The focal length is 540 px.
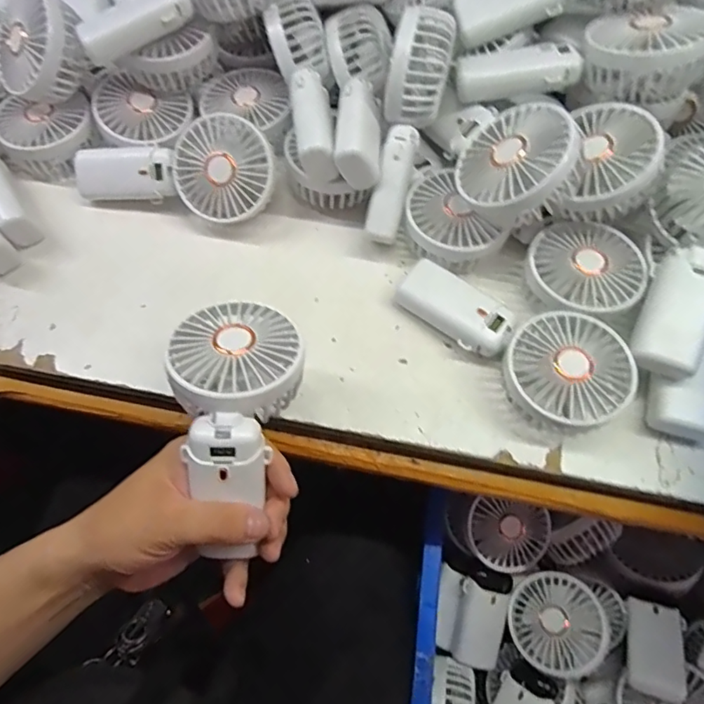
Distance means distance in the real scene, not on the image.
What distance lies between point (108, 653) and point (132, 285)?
330 millimetres

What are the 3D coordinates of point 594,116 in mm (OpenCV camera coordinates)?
(186, -183, 428)

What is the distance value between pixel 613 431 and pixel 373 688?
1.019ft

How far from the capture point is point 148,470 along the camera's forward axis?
31.6 cm

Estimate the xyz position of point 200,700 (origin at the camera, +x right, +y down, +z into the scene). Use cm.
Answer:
(-12.4, 28.1, 43.3)

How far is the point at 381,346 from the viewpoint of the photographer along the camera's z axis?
44.3 centimetres

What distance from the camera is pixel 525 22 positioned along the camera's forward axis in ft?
1.467

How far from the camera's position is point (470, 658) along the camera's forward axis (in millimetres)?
565

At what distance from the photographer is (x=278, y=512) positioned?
31.9cm

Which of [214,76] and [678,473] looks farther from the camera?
[214,76]

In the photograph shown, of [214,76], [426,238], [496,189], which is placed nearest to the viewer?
[496,189]

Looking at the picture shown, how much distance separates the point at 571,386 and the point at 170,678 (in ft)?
1.288

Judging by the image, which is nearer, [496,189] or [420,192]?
[496,189]

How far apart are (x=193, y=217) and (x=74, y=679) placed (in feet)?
1.348

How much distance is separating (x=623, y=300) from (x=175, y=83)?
0.420m

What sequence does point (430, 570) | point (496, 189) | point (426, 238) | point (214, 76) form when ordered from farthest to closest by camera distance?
point (430, 570) → point (214, 76) → point (426, 238) → point (496, 189)

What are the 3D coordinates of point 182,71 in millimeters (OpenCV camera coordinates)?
(-151, -249, 457)

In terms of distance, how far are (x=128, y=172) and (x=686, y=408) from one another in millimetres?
478

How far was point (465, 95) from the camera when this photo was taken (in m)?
0.446

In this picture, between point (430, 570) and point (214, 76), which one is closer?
point (214, 76)

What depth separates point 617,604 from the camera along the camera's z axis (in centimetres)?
57.7

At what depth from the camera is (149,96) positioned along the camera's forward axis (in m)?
0.470

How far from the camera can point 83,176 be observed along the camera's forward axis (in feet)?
1.504
